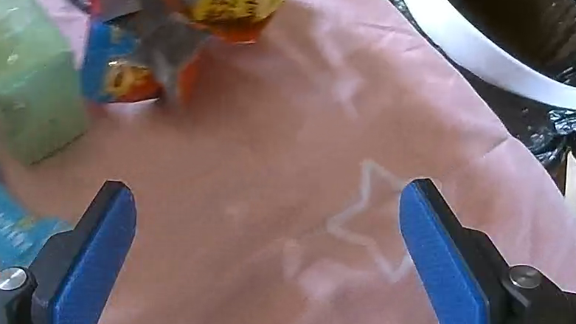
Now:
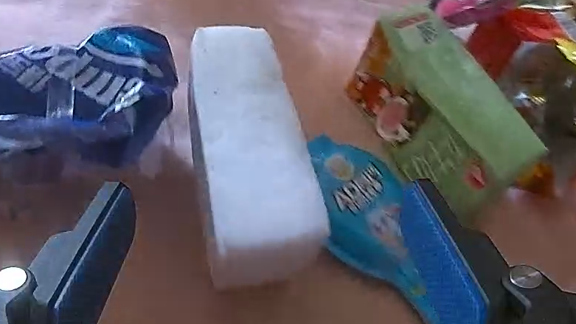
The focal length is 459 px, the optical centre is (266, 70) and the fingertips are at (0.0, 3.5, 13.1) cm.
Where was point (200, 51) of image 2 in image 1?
out of view
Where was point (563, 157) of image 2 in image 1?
[182, 55]
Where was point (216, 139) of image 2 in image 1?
out of view
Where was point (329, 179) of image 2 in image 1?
out of view
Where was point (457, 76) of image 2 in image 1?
out of view
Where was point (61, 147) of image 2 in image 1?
out of view
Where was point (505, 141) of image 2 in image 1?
[15, 53]
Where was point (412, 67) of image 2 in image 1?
out of view
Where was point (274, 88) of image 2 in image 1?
out of view
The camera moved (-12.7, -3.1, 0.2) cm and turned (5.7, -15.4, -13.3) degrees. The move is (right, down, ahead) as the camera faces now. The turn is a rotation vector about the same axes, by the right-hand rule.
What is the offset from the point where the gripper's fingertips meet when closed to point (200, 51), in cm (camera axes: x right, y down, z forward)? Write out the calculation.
Same point in image 1: out of view, so can't triangulate
Depth by eye ≈ 14.7 cm
Right of the camera = (x - centre x) · depth / focal length = (200 - 266) · 14.7 / 459 = -2.1 cm
Down from the camera = (y - centre y) · depth / focal length = (51 - 70) · 14.7 / 459 = -0.6 cm
Offset = (right, down, depth) - fingertips = (-2.1, -0.6, 14.7) - (0.0, 3.5, 13.1) = (-2.1, -4.1, 1.6) cm
Between the fingers? no
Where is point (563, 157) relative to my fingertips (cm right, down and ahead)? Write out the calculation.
Same point in image 1: (182, 55)
Lens distortion: too large to triangulate
Depth by eye ≈ 18.2 cm
Right of the camera ≈ 14.1 cm
Down from the camera ≈ 4.1 cm
Offset = (right, down, depth) - fingertips = (14.1, 4.1, 18.2) - (0.0, 3.5, 13.1) = (14.1, 0.6, 5.1) cm
Between the fingers? no
